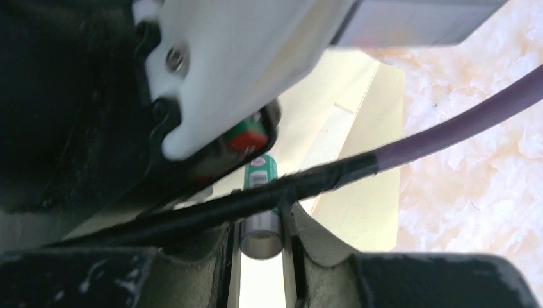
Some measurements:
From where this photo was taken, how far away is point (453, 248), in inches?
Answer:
9.8 in
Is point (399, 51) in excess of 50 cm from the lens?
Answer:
no
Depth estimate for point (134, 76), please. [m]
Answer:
0.056 m
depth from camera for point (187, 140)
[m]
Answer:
0.051 m
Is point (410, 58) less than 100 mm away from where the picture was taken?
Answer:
no
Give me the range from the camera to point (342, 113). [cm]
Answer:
19.4 cm
